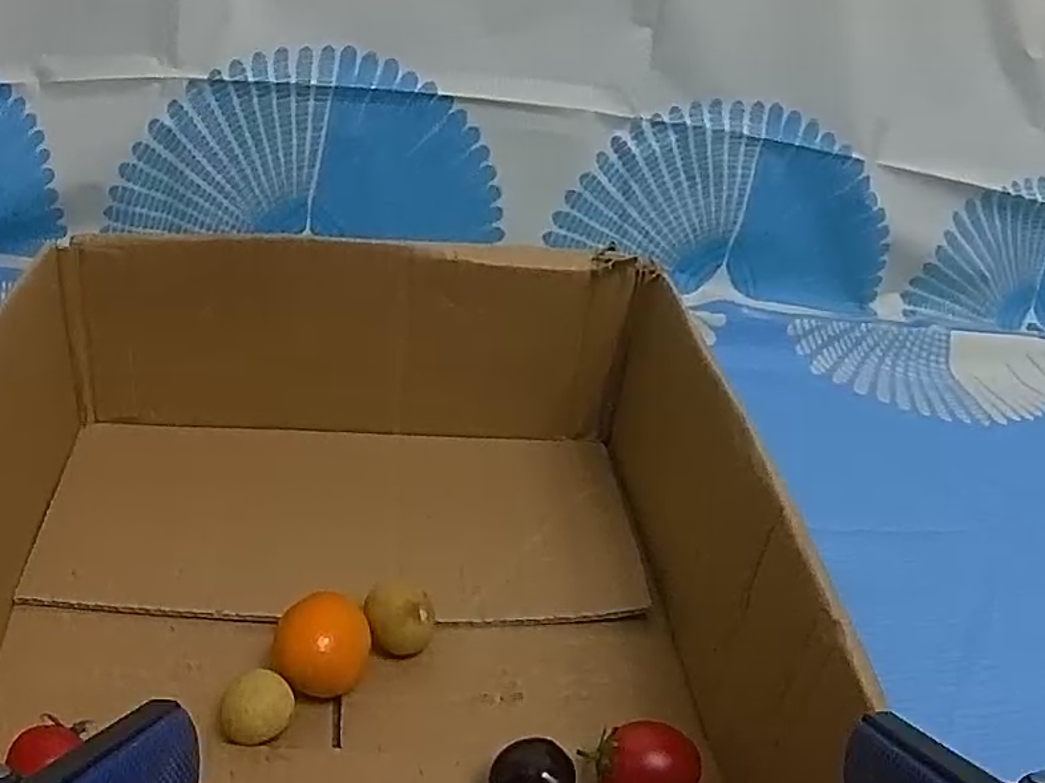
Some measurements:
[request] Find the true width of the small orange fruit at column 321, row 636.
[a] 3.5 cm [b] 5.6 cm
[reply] [a] 3.5 cm
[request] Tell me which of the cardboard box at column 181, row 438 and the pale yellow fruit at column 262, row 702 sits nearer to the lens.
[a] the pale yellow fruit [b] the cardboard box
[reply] [a] the pale yellow fruit
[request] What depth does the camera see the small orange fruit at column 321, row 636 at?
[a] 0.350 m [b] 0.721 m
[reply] [a] 0.350 m
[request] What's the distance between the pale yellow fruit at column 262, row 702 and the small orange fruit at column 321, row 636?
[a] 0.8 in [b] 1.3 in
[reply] [b] 1.3 in
